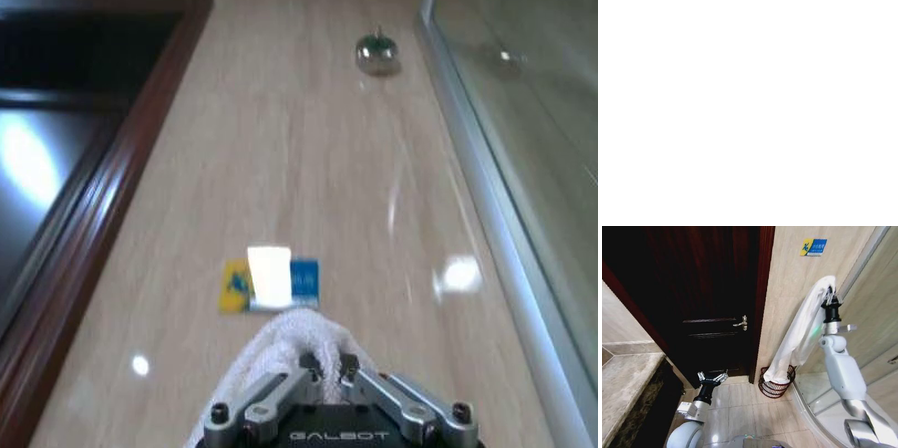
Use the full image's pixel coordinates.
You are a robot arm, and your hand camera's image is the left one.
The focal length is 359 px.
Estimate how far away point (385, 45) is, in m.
0.76
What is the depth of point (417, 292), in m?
0.44
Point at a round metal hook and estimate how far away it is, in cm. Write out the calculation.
Location: (376, 50)
Endpoints: (356, 55), (398, 52)
Apparent size = √((398 - 356)² + (55 - 52)²) = 42 px
Physical size ≈ 8.9 cm
Distance from the camera = focal length × physical size / apparent size = 359 × 8.9 / 42 = 76.1 cm
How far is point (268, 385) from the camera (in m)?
0.15
